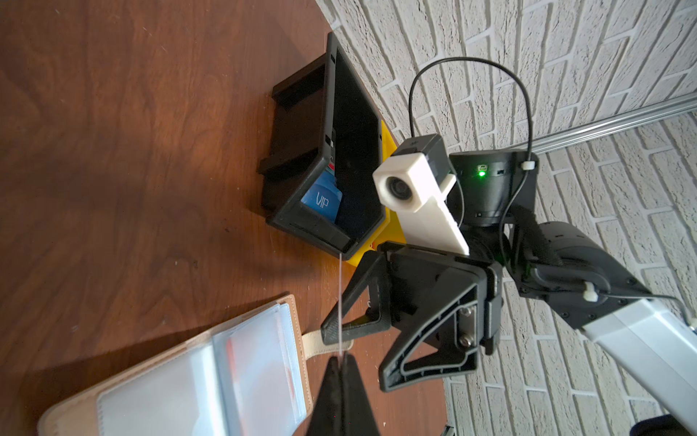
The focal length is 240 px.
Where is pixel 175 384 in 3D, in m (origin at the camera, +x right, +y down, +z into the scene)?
(-0.097, 0.086, 0.142)

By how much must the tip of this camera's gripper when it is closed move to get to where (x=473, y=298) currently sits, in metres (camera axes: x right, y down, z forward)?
(0.092, -0.005, 0.075)

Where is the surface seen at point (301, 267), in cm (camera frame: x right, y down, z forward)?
(-4.3, 4.1, 26.2)

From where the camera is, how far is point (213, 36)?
0.214m

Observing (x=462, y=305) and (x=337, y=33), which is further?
(x=337, y=33)

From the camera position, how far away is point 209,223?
182 millimetres

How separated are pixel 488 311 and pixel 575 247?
0.125 m

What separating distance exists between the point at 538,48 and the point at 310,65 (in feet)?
1.750

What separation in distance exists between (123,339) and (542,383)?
862 millimetres

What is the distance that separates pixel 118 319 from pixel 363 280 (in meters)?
0.156

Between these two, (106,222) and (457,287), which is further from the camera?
(457,287)

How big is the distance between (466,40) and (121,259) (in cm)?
61.4

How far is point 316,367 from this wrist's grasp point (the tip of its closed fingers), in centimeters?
18.4

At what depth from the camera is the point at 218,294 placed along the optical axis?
17.9 centimetres

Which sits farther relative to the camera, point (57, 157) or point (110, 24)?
point (110, 24)

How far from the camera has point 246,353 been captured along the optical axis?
7.24 inches

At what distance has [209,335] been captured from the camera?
0.167 metres

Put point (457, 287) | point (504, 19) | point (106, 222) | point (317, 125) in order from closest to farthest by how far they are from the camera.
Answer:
point (106, 222) < point (457, 287) < point (317, 125) < point (504, 19)

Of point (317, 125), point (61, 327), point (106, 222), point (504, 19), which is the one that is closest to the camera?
point (61, 327)

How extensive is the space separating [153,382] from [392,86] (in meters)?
0.622

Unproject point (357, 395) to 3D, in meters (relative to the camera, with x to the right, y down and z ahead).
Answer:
(0.005, 0.046, 0.071)

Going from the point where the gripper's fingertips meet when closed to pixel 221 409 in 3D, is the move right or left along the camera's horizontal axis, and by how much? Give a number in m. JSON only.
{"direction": "left", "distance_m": 0.079}

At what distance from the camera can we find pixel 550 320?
0.644 meters

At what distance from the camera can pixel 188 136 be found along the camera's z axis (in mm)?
180

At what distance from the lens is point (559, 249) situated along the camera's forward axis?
0.226 metres

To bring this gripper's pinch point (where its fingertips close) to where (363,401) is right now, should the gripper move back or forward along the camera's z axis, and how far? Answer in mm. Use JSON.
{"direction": "back", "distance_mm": 25}

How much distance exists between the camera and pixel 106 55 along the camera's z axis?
0.477ft
